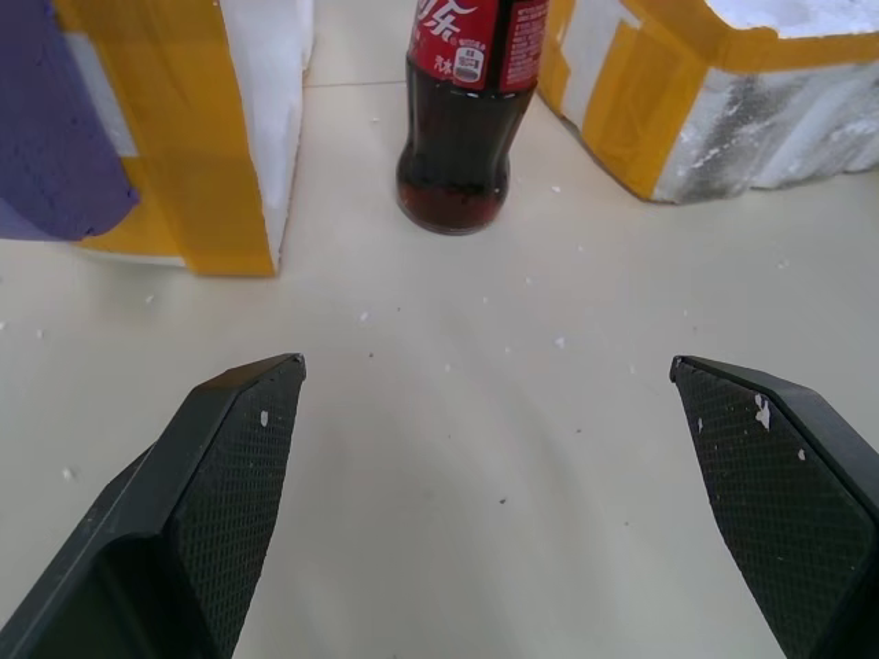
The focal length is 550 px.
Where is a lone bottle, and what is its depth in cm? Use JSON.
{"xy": [467, 125], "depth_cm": 22.3}
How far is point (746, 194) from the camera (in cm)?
32.6
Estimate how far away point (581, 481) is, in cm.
20.2
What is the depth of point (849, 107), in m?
0.29
